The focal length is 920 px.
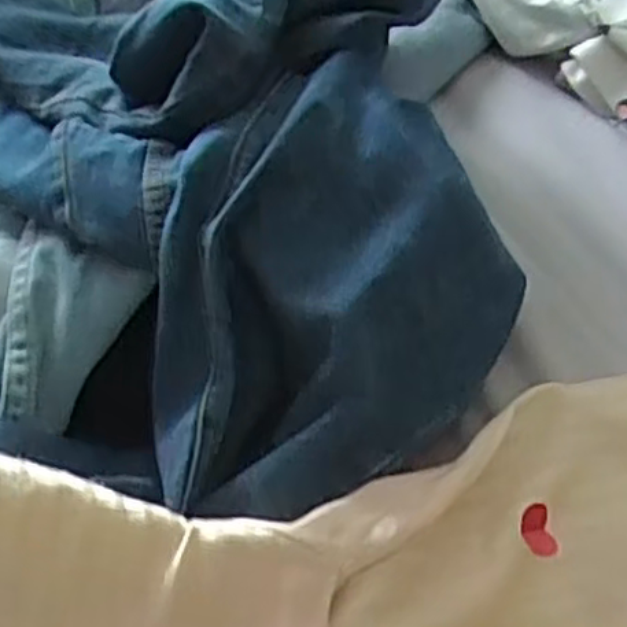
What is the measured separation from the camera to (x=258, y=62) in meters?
0.474

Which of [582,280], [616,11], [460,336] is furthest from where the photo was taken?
[616,11]

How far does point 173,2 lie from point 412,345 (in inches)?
8.42

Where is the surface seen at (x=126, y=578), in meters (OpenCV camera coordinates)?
(-0.070, 0.100, 0.347)

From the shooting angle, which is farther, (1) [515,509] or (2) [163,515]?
(1) [515,509]

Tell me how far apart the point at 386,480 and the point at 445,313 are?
0.294 ft

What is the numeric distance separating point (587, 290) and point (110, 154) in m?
0.289

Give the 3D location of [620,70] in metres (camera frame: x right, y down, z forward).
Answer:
(0.209, -0.165, 0.626)

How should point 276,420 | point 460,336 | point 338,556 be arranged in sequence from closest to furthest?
1. point 338,556
2. point 276,420
3. point 460,336

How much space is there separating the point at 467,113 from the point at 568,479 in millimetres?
283

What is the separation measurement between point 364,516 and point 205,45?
24.3 cm

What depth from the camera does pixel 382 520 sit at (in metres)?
0.386

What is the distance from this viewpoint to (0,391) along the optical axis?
42.1cm

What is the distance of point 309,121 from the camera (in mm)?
449

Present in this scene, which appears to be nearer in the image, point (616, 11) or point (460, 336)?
point (460, 336)

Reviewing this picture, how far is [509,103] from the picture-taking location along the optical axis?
64.1 centimetres

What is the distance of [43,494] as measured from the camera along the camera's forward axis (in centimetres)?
35.1

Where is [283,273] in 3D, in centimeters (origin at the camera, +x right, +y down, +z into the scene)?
(-1.4, -1.8, 41.9)

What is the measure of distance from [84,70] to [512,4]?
330mm

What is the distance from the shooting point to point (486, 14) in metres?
0.699

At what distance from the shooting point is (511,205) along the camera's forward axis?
1.888 feet

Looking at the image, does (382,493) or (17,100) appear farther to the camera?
(17,100)

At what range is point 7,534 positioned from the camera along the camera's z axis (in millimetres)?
337
